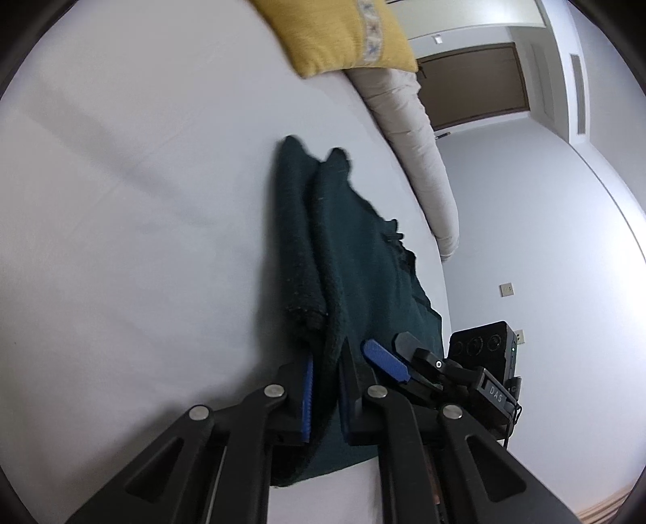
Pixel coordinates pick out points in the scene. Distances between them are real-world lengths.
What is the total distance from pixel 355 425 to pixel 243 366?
0.059 metres

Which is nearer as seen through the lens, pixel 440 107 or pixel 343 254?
pixel 343 254

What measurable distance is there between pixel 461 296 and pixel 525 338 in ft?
1.730

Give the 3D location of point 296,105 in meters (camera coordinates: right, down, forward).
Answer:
(-0.028, -0.179, 0.211)

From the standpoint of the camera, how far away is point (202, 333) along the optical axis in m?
0.089

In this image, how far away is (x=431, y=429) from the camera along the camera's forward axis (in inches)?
2.41

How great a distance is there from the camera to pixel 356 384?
0.083 m

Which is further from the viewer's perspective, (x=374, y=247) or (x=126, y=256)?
(x=374, y=247)

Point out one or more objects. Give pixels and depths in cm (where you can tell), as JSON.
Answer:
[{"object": "brown door", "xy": [472, 84]}, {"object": "beige rolled duvet", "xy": [412, 133], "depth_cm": 57.7}, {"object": "dark green knit garment", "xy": [355, 258]}, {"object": "yellow cushion", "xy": [342, 32]}, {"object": "white bed sheet", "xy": [141, 225], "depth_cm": 7.4}]

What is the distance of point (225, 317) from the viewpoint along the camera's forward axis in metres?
0.101

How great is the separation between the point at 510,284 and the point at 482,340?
1479mm

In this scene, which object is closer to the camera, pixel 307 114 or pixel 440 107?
pixel 307 114

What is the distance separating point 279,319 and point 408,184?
2.292ft

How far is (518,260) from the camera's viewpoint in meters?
1.291

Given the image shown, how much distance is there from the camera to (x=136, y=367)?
61 millimetres

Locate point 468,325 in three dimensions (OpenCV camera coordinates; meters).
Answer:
(0.904, 0.298, 1.345)

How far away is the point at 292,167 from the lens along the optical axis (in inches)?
6.30

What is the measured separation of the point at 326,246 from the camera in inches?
5.73
